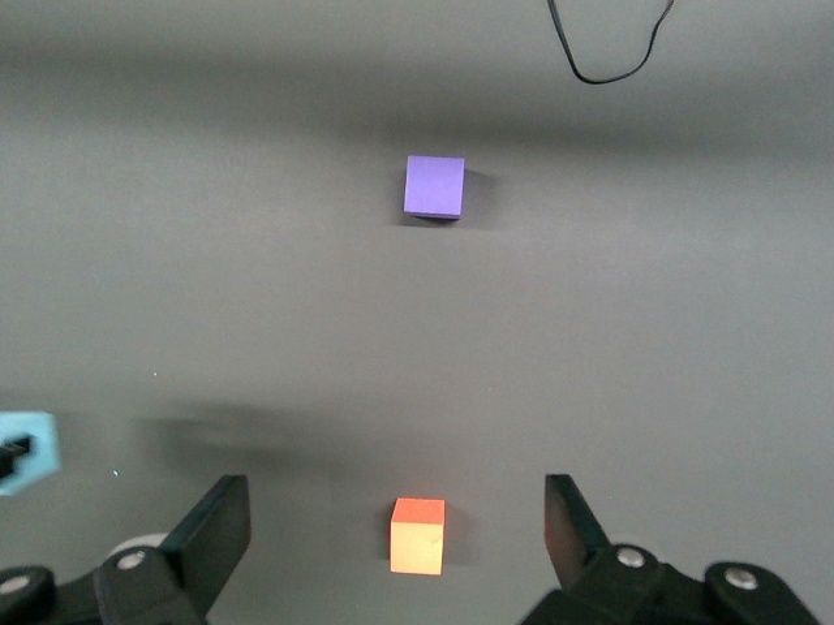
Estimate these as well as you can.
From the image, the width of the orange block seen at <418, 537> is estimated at 6 centimetres.
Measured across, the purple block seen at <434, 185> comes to 6 centimetres.
